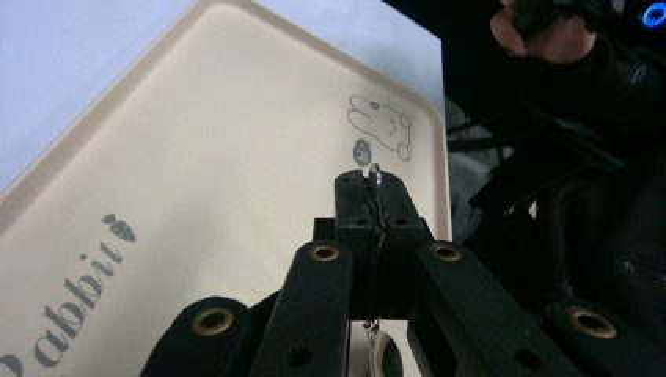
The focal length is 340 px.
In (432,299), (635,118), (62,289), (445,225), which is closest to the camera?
(432,299)

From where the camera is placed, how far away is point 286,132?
27.4 centimetres

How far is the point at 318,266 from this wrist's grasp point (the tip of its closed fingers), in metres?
0.047

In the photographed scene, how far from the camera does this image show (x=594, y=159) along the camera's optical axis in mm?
436

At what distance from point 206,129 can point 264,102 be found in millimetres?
60

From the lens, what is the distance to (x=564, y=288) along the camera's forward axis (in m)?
0.290

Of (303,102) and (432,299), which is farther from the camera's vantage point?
(303,102)

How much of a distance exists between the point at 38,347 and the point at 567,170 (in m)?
0.574

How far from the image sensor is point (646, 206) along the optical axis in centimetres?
30.0

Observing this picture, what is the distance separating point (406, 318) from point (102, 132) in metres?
0.207

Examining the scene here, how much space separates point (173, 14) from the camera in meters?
0.288

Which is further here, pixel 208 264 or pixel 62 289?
pixel 208 264

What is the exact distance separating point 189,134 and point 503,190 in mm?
495

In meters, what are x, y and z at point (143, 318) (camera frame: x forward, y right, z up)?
(0.165, -0.092, -0.063)

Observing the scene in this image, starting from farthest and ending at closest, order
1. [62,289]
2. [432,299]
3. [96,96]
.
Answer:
[96,96]
[62,289]
[432,299]

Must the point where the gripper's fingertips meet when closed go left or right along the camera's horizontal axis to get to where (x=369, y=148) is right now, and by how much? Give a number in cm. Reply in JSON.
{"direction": "right", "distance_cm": 2.4}

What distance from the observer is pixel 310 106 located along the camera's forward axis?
30.4 centimetres

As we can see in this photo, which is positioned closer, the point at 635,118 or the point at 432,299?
the point at 432,299

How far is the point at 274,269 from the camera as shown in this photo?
20.9 cm

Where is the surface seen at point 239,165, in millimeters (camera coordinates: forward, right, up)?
(237, -65, 16)

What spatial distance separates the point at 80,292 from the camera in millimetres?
159

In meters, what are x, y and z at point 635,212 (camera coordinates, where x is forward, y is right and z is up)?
(0.299, 0.268, -0.021)

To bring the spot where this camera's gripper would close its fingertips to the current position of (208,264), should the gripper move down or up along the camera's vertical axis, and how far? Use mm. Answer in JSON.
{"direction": "down", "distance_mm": 35}

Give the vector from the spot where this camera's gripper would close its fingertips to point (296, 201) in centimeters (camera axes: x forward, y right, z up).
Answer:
(13.0, -3.6, -0.2)

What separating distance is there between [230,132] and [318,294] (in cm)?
20.9

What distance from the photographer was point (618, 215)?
30.7 cm

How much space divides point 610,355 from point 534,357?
0.039ft
